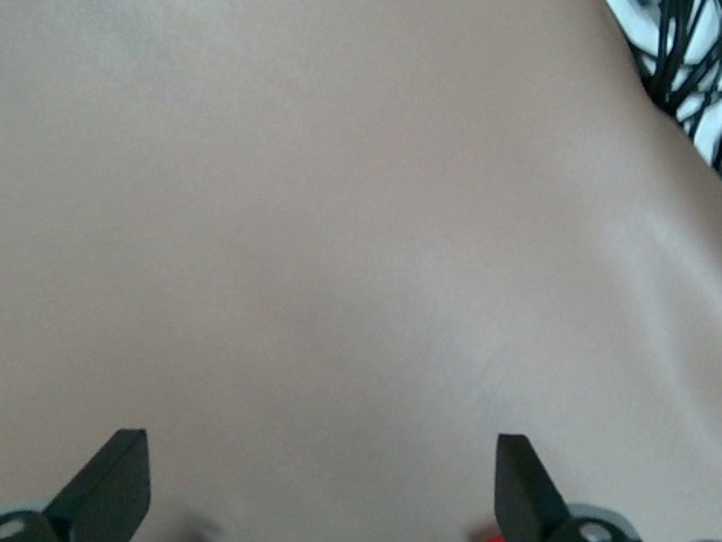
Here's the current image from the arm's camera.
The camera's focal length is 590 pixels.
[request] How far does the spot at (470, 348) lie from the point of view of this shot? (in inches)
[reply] 17.5 inches
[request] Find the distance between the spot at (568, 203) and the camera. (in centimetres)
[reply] 43.9 centimetres
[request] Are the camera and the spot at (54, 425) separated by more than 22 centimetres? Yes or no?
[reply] yes
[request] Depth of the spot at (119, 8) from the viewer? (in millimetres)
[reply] 355 millimetres
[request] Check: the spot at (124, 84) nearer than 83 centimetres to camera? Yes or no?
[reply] yes
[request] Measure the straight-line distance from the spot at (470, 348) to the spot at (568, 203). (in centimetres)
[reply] 13.0 centimetres
